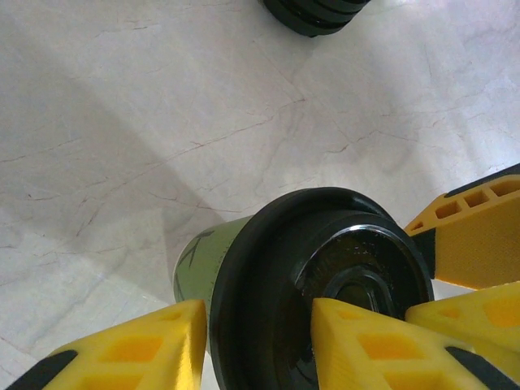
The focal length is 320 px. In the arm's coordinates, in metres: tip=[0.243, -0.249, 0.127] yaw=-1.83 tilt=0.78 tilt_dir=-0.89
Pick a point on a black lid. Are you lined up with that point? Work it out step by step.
Black lid: at (325, 269)
Spot straight below the gripper: (258, 316)
Error right in the image ≈ 0.016 m
Error up in the image ≈ 0.014 m
Image right, in the arm's axes = (cos(yaw), sin(yaw)) = (cos(-1.83), sin(-1.83)) = (-0.256, -0.967)
Image up, in the arm's axes = (-sin(yaw), cos(yaw)) = (0.967, -0.256)
Move = error right * image right + error up * image up = 0.016 * (-0.256, -0.967) + 0.014 * (0.967, -0.256) = (0.009, -0.019) m
New position = tip + move = (0.243, -0.249) + (0.009, -0.019) = (0.252, -0.268) m
Distance to move = sqrt(0.009^2 + (-0.019)^2) = 0.021 m
Lined up (within 0.02 m)? 0.021 >= 0.02, so no
